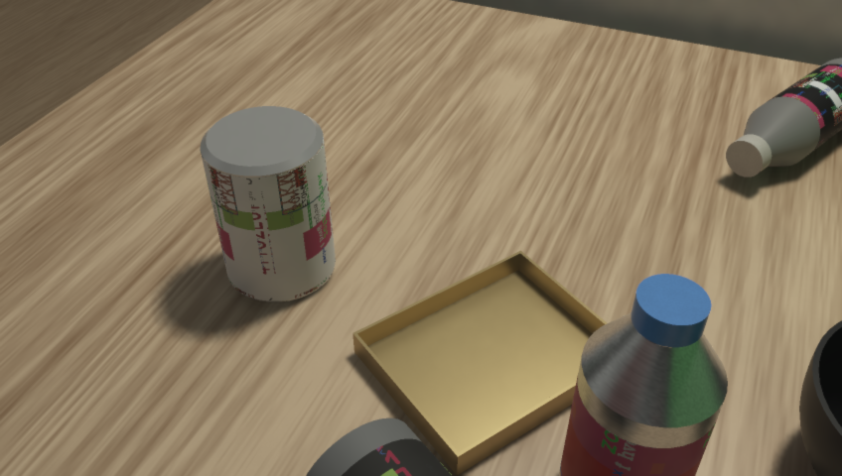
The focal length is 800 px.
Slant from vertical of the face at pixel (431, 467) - 51°
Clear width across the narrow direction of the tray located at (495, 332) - 10.3 centimeters
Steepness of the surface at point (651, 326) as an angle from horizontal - 90°
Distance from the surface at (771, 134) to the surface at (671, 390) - 35.0 centimeters
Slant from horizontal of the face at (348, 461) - 17°
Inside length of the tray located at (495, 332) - 12.9 centimeters
